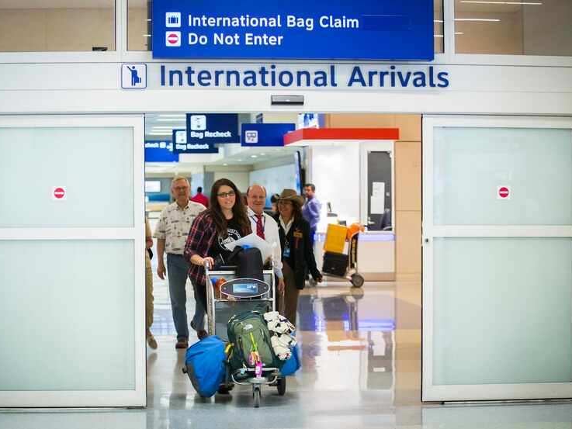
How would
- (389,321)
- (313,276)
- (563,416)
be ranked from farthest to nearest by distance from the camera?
1. (389,321)
2. (313,276)
3. (563,416)

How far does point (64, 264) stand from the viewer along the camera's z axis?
6.08 m

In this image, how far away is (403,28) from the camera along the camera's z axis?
6068mm

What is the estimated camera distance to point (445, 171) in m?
6.33

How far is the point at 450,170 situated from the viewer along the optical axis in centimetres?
633

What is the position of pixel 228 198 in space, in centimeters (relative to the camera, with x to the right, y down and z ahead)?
(-47, -13, 669)

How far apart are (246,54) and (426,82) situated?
1381 millimetres

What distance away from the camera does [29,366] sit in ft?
19.9

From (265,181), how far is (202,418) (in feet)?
103

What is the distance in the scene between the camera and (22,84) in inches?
235

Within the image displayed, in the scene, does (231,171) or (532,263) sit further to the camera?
(231,171)

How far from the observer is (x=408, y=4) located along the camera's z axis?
6.06 metres

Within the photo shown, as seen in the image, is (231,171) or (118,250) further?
(231,171)

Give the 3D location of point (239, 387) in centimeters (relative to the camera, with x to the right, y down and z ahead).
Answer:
(-38, 143, 676)

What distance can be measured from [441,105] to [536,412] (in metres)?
2.37

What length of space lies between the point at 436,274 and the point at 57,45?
3321 millimetres

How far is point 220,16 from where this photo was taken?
593cm

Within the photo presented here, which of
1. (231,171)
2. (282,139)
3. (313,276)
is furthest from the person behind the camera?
(231,171)

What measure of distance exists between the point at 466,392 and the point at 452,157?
181cm

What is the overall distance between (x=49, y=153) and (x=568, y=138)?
4.00m

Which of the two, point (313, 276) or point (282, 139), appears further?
point (282, 139)

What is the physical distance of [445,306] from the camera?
6.31m

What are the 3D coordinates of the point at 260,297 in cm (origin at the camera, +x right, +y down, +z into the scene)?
(-20, 65, 643)
